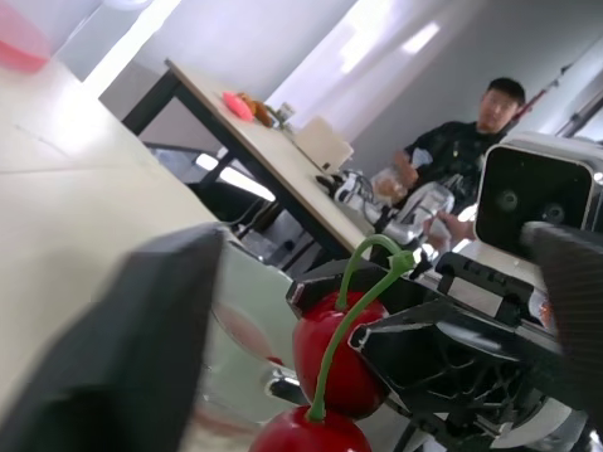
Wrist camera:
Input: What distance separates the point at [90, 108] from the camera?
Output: ~67.8 cm
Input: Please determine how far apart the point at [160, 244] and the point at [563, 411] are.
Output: ~15.0 cm
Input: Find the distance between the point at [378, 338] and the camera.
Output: ~11.3 cm
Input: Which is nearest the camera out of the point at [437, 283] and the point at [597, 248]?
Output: the point at [597, 248]
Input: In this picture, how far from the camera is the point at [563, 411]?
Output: ~16.4 cm
